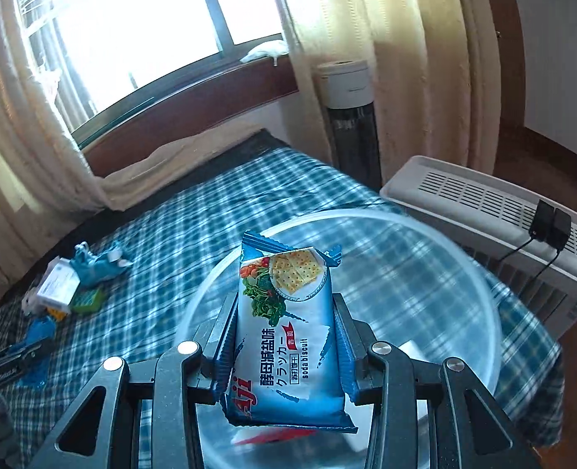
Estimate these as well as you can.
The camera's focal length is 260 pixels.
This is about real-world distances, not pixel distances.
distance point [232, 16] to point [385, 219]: 68.7 centimetres
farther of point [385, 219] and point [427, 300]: Point [385, 219]
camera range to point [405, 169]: 52.3 centimetres
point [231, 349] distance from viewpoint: 8.9 centimetres
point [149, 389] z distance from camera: 6.2 centimetres
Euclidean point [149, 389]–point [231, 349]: 3.6 centimetres
